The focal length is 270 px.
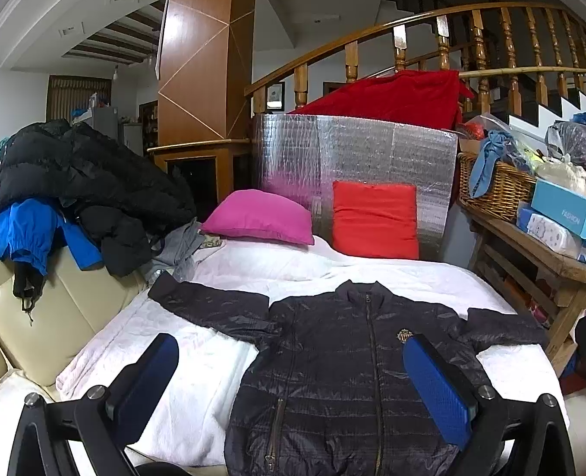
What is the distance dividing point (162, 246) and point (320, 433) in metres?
0.731

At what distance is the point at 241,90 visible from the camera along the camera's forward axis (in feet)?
3.820

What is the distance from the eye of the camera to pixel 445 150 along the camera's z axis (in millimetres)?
1075

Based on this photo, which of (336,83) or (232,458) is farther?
(336,83)

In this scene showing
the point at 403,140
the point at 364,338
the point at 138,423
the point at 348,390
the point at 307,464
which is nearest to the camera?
the point at 138,423

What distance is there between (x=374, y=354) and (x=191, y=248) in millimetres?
684

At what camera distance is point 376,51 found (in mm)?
3297

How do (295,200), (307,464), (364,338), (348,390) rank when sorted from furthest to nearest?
(295,200) → (364,338) → (348,390) → (307,464)

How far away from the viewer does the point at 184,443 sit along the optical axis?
1.044 ft

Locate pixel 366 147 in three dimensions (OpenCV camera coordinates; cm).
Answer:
(35.3, -43.8, 119.1)

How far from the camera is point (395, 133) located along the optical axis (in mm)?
1131

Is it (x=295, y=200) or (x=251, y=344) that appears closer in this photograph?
(x=251, y=344)

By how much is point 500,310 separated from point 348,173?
913 mm

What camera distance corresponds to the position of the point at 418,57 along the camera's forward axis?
1.913 m

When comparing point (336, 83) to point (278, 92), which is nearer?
point (336, 83)

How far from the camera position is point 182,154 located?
110.3 cm

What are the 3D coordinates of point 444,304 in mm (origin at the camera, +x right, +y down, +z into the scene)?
(468, 195, 701)

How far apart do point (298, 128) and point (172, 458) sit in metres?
1.299

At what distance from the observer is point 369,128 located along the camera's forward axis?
3.763ft

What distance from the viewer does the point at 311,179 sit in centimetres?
129.6

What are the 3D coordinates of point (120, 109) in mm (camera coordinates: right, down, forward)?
(-3296, -2566, 3884)

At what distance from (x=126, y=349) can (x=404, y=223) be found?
3.766 ft

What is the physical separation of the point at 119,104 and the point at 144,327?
5226 mm
